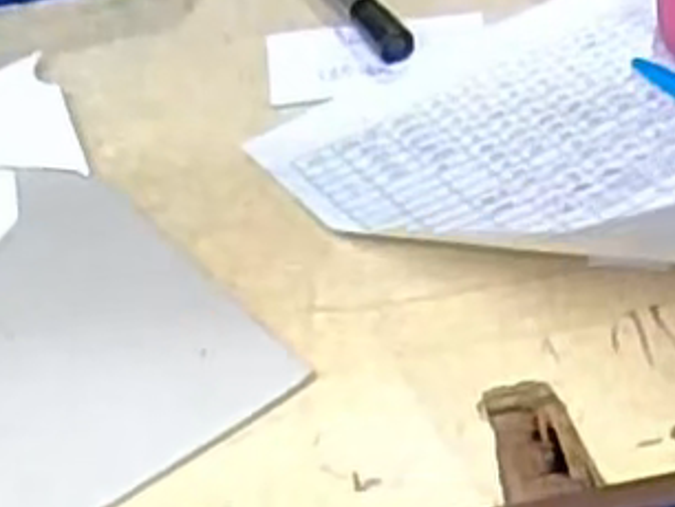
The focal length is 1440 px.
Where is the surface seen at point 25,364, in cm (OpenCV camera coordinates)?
(-10.4, 3.7, 48.3)

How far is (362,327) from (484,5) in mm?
201

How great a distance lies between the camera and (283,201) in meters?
0.54

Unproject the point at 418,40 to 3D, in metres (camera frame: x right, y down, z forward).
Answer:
(0.034, -0.089, 0.612)

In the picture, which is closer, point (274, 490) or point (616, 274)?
point (274, 490)

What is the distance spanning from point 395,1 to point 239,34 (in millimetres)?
71

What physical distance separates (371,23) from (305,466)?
0.746 ft

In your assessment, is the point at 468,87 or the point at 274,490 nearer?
the point at 274,490

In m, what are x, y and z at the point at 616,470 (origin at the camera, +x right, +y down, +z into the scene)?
(0.086, 0.067, 0.439)

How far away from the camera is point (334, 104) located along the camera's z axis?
586 mm

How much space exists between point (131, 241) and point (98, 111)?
8.1 centimetres

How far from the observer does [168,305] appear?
0.50 meters

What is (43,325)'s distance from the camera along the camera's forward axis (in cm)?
49.6

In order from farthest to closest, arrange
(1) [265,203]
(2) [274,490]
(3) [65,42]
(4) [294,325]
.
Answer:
1. (3) [65,42]
2. (1) [265,203]
3. (4) [294,325]
4. (2) [274,490]

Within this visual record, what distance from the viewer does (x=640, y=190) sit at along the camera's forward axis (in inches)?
20.97

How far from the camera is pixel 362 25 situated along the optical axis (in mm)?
612

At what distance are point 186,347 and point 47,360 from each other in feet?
0.15

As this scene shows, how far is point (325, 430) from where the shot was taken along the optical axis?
45.9 centimetres

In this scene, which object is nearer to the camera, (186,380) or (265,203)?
(186,380)

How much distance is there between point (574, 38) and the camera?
1.981ft

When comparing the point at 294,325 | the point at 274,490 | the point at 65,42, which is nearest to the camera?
the point at 274,490

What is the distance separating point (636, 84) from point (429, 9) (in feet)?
0.34

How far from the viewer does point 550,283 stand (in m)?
0.50
